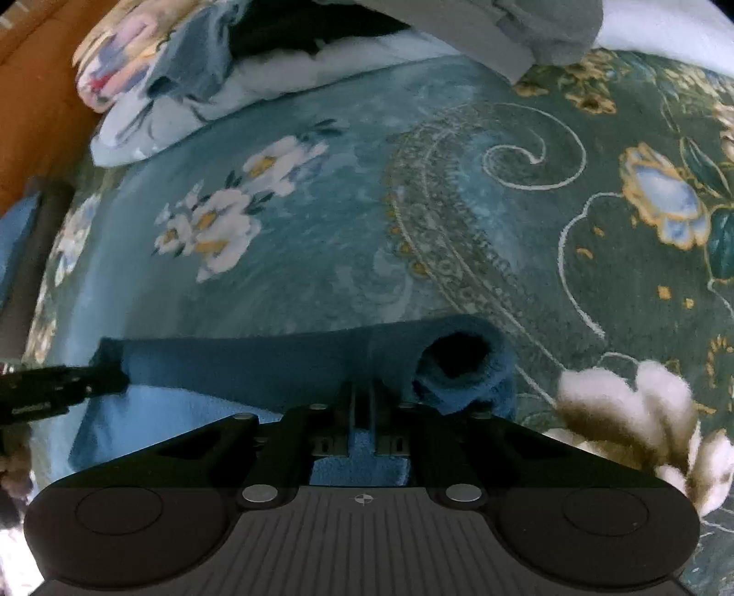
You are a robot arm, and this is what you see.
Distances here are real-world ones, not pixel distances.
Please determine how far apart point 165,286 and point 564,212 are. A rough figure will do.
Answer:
Point 165,286 and point 564,212 are 346mm apart.
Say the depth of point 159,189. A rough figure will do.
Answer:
From the lens, point 159,189 is about 375mm away.
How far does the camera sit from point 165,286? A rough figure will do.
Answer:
Looking through the camera, point 165,286 is about 303mm away.
